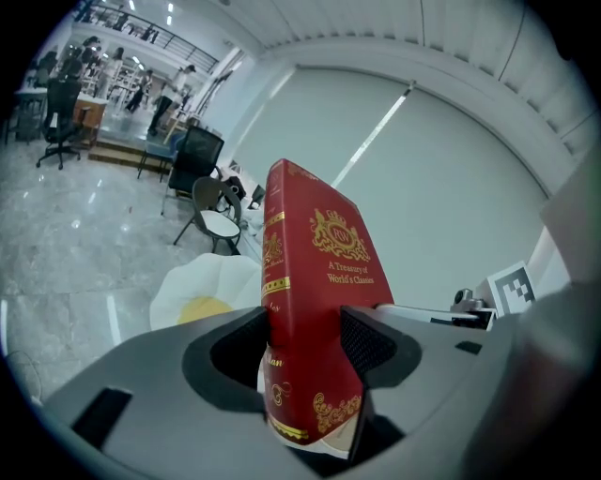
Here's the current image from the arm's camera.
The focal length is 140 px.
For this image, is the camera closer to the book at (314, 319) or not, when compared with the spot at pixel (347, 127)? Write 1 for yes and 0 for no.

1

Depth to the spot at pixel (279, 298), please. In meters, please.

around 0.085 meters

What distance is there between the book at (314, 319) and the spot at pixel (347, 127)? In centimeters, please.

around 148.9 centimeters

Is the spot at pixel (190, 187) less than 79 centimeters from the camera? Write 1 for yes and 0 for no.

0

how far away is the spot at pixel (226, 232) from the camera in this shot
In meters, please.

around 1.060 meters

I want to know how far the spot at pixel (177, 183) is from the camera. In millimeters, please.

around 1046 millimeters

